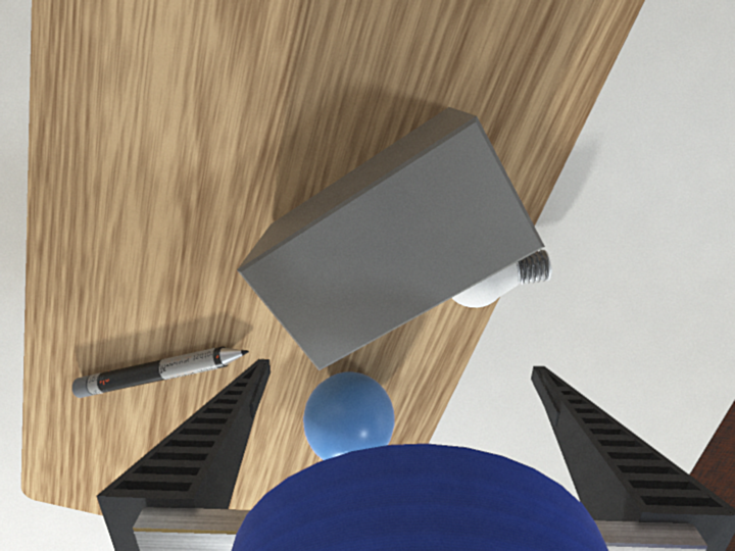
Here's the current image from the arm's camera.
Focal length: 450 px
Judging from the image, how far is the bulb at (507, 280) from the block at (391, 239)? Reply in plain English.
7.9 cm or so.
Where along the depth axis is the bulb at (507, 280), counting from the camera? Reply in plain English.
I'd say 22.4 cm.
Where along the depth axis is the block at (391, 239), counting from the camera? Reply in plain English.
Roughly 17.4 cm from the viewpoint.
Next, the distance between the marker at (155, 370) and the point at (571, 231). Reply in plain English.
25.0 cm
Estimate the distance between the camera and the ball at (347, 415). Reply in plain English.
About 23.6 cm.
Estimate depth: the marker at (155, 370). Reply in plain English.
Roughly 26.8 cm from the viewpoint.
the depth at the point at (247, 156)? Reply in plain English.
It's 22.9 cm away.
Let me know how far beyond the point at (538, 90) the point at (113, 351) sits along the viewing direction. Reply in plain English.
6.2 cm more distance.
